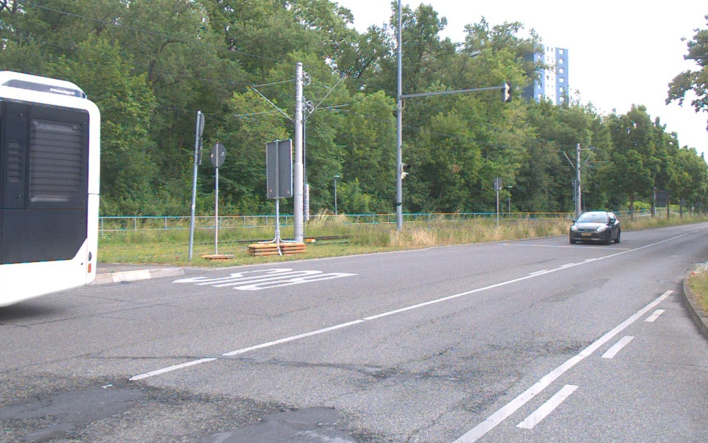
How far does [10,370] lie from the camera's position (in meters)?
7.06

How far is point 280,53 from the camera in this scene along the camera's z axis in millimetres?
65363

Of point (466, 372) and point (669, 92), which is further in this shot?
point (669, 92)

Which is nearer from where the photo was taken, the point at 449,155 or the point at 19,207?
the point at 19,207

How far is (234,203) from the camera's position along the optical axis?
5212cm

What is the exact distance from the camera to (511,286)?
49.0ft

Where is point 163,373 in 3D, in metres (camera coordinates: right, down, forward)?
(-1.77, 1.34, 6.88)

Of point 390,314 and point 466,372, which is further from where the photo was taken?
point 390,314

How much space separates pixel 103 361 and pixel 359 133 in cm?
5652

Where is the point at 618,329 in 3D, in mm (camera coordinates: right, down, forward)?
(3426, 1334, 9666)

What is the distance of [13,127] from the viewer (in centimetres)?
931

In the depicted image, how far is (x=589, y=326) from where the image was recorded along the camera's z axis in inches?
393

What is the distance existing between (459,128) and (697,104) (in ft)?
112

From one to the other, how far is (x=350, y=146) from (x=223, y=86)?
42.1ft

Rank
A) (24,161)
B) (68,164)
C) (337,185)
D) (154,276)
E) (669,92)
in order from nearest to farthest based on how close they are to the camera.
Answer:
(24,161), (68,164), (154,276), (669,92), (337,185)

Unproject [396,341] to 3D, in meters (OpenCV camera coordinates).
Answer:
(0.50, 1.35, 8.82)

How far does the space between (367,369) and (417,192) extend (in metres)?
66.8

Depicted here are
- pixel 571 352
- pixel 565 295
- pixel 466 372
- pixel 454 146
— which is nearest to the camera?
pixel 466 372

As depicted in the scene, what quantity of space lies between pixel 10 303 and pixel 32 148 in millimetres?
1890

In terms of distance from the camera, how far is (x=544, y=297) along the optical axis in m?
13.1

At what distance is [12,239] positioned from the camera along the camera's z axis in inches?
367

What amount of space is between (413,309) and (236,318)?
2.76m

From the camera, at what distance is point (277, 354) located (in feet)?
26.0
